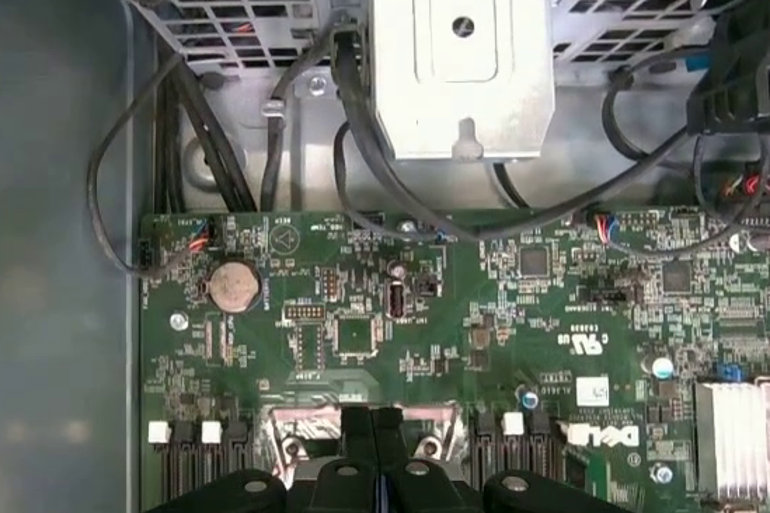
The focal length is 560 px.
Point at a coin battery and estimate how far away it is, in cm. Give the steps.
Position in the image: (234, 285)
Opposite edges: (208, 287), (260, 287)
Size in the image = 260 - 208 = 52 px
Actual size ≈ 2.1 cm
Distance from the camera = focal length * actual size / size in the image = 560 * 2.1 / 52 = 22.6 cm
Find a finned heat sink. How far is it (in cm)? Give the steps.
Position in the image: (738, 432)
Opposite edges: (741, 383), (745, 498)
Size in the image = sqrt((745 - 741)^2 + (498 - 383)^2) = 115 px
Actual size ≈ 4.4 cm
Distance from the camera = focal length * actual size / size in the image = 560 * 4.4 / 115 = 21.4 cm
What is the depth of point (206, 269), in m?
0.230
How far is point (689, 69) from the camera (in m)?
0.220
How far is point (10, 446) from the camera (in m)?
0.144
